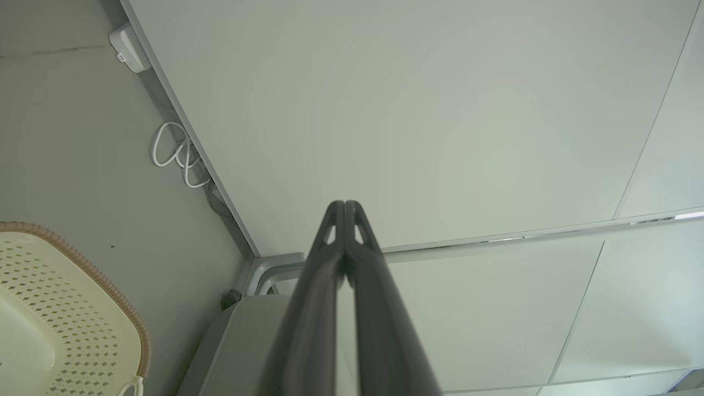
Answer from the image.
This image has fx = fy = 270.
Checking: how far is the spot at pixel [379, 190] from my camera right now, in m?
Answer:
0.789 m
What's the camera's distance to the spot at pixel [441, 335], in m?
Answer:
1.167 m
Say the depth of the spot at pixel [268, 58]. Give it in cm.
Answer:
60.4 cm
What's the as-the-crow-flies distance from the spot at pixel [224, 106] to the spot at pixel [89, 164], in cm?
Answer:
29.7 cm
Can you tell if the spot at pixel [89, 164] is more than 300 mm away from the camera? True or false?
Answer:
true
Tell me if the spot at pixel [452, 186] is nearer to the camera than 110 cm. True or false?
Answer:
true
